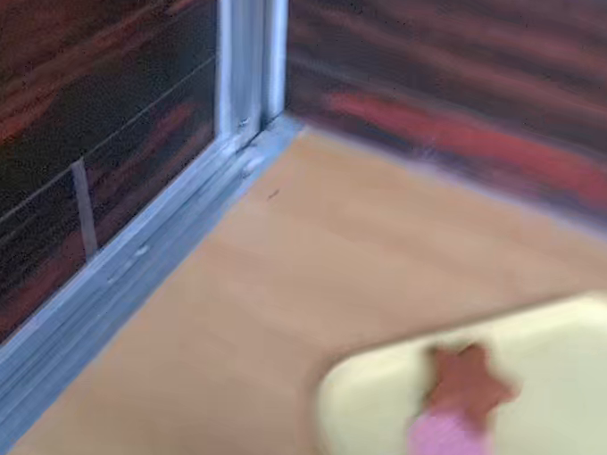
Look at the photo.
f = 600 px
nearer the camera? pixel [586, 184] or pixel [73, 39]
Answer: pixel [73, 39]
Which of these is closer to the viewer: pixel [451, 164] or pixel [526, 359]?
Answer: pixel [526, 359]
What's the depth of pixel [392, 335] in this frame?
Answer: 14.2 inches
How far does pixel [586, 184] sit from pixel [392, 335]?
Answer: 7.7 inches
